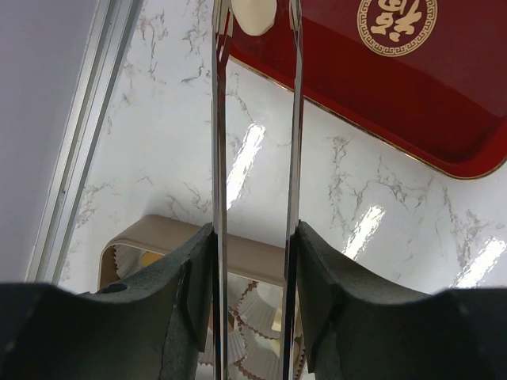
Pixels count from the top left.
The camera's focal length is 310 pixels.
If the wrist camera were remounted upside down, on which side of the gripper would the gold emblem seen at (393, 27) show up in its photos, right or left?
left

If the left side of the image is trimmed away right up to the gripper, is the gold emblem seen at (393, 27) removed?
no

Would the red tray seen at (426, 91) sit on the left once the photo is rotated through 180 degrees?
yes

